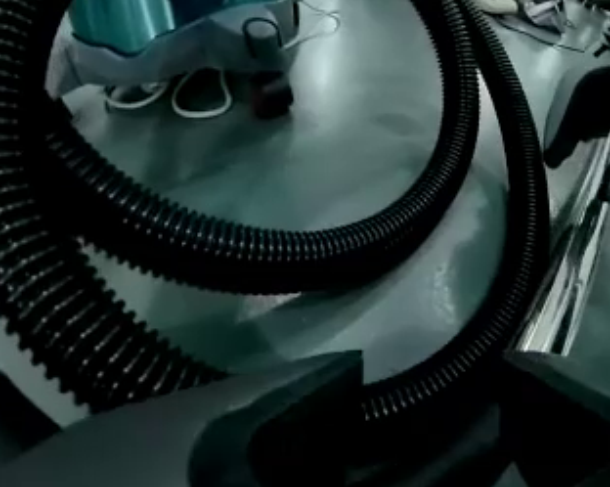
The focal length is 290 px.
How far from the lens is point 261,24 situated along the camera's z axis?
0.283m

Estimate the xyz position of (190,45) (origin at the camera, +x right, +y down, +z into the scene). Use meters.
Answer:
(-0.137, -0.200, 0.292)

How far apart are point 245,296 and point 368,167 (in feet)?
0.536

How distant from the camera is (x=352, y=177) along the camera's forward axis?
278mm

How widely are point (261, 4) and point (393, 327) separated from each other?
1.234 ft

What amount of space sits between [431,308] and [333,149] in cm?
18.8

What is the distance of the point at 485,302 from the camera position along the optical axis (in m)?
0.193

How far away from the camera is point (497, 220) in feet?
0.758

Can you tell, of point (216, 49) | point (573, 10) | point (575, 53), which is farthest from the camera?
point (573, 10)

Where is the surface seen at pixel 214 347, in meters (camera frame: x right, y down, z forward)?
(-0.063, 0.069, 0.209)

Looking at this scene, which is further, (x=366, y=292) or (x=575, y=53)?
(x=575, y=53)

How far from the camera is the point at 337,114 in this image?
1.098 feet

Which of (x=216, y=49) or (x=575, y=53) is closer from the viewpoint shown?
(x=216, y=49)

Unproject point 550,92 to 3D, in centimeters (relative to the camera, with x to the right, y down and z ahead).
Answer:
(41.5, -27.3, 35.6)

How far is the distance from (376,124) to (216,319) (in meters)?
0.256

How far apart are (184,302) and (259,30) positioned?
265mm

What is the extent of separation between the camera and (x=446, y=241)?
22.8 centimetres

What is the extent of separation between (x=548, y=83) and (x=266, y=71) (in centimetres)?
51.1

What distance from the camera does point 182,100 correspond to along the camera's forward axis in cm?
37.4

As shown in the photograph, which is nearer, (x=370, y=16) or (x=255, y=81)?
(x=255, y=81)

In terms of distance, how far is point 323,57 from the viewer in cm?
42.4

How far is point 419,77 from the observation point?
0.379 metres

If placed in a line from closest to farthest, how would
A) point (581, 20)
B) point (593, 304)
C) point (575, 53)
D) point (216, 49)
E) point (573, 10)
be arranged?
point (593, 304) → point (216, 49) → point (575, 53) → point (581, 20) → point (573, 10)
